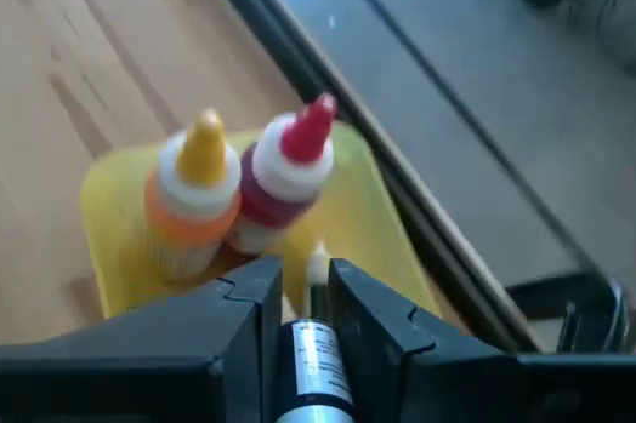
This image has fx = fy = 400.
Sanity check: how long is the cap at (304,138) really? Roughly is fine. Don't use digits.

One inch

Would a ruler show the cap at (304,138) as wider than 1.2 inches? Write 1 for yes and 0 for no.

0

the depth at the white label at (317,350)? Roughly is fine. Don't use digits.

Three inches

